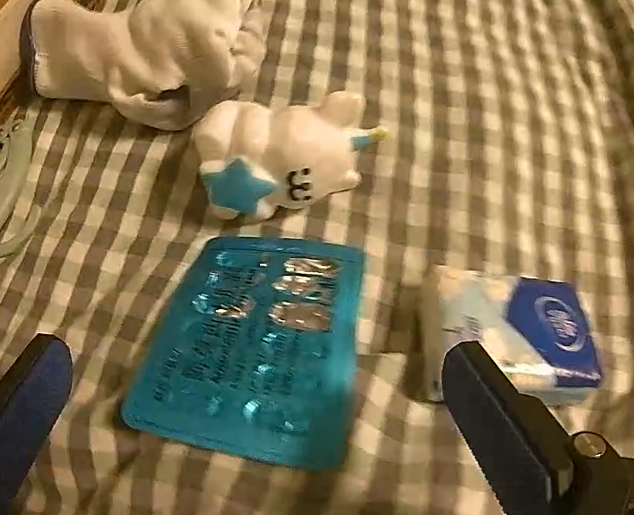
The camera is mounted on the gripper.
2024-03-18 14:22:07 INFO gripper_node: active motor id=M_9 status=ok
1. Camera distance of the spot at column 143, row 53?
Somewhere near 18.5 centimeters.
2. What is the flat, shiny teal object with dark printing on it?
It looks like a blister pack of pills.
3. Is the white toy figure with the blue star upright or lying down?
Lying on its side
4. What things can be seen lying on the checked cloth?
There is a white plush-like toy figure, a teal blister pack, a small blue and white box, a pale bunched-up fabric item and part of a pale green cord-like item.
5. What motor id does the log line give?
M_9
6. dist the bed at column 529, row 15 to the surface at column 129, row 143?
That's roughly 25.0 centimeters.
